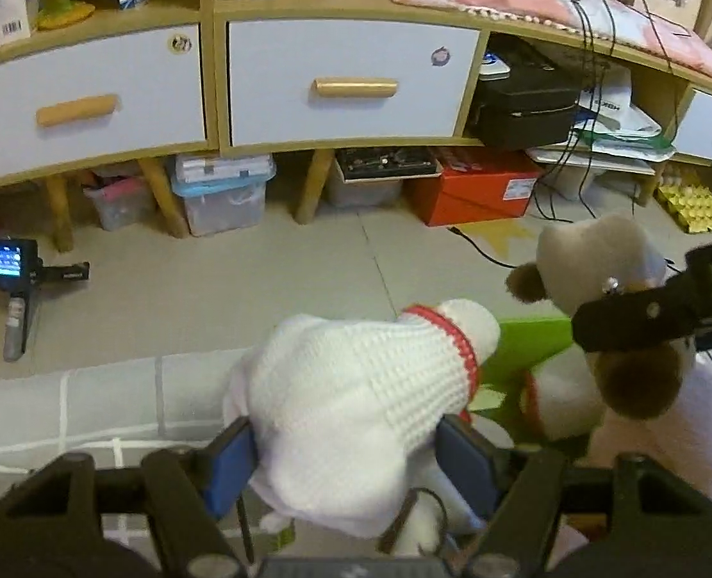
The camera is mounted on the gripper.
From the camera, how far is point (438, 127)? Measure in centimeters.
74.5 cm
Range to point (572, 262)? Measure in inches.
6.7 in
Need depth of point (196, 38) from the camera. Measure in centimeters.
53.7 cm
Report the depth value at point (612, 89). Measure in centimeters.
83.7 cm
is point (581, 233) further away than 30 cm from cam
No
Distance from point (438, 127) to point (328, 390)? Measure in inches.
27.5 in
